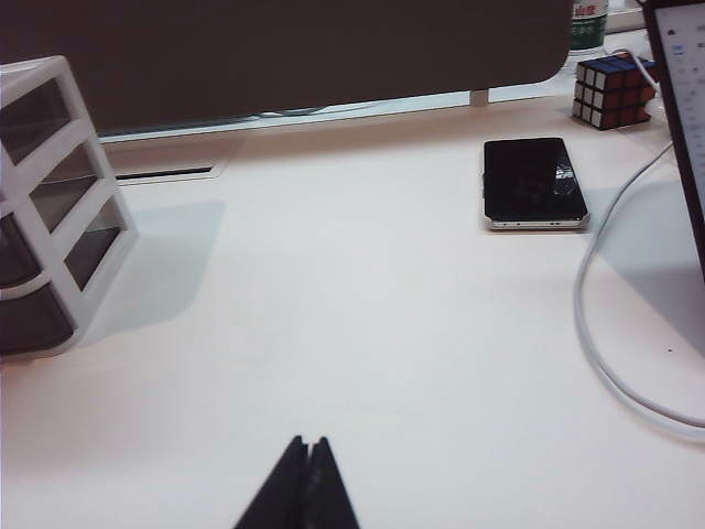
**Tell me how far into the scene the surface at 105,433 sits, measured from the camera.**
0.27 metres.

**Which sits closer to the camera, the black phone @ 533,182 or the surface at 543,401, in this frame?**
The surface at 543,401.

**Checking: how far is the surface at 56,184 from my camera right now?**
0.35 metres.

**What distance is the surface at 628,40 from the camera at?**
0.73 metres.

**Which is closer to where the photo was taken from, the surface at 432,206 or the surface at 383,118?**
The surface at 432,206.

**Camera-to-surface at 46,186 range?**
0.34 metres.

